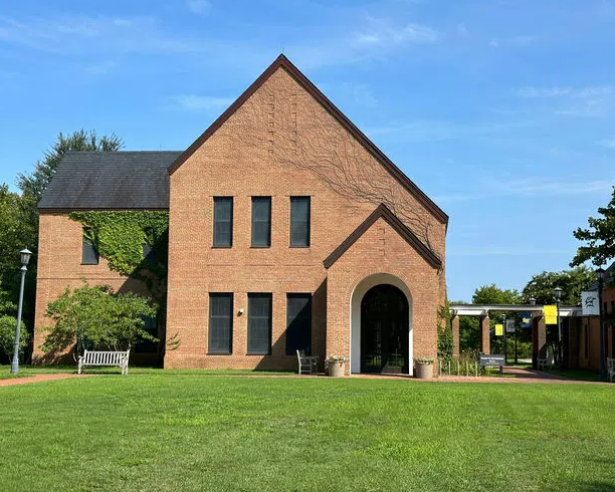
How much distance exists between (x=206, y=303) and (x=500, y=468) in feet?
76.4

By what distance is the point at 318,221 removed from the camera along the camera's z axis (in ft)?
103

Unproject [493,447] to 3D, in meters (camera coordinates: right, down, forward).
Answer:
(2.55, 2.75, 10.54)

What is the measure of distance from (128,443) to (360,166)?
73.4 feet

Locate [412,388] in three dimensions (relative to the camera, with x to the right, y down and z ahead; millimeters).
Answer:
(2844, 3850, 20883)

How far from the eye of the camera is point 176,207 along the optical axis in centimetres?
3187

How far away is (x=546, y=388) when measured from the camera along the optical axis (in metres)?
22.0

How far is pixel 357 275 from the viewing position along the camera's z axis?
27.6 metres

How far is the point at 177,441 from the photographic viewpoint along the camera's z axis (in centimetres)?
1066

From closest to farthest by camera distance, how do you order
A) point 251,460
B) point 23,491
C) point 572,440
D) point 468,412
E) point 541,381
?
point 23,491
point 251,460
point 572,440
point 468,412
point 541,381

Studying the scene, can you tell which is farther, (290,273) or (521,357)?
(521,357)

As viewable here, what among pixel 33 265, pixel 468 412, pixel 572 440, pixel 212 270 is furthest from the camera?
pixel 33 265

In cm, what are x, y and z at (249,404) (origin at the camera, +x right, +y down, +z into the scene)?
(-115, 315, 1538)

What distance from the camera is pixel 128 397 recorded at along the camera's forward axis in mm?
16773

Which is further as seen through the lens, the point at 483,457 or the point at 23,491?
the point at 483,457

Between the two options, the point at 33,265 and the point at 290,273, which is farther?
the point at 33,265

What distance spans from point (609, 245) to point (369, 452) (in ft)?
68.4

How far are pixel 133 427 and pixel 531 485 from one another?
6.29m

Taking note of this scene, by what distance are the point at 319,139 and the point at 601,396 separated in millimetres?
16437

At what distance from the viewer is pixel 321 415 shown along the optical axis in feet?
45.1

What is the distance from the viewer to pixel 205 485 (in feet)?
26.4

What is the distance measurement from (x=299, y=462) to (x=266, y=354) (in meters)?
21.8

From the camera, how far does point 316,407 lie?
1510cm
